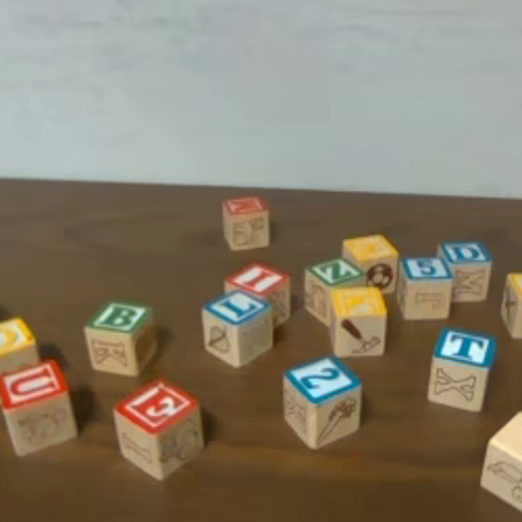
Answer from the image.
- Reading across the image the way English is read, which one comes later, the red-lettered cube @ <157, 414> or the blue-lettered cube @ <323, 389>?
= the blue-lettered cube
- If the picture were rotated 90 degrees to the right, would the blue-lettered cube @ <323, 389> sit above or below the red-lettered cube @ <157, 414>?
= below
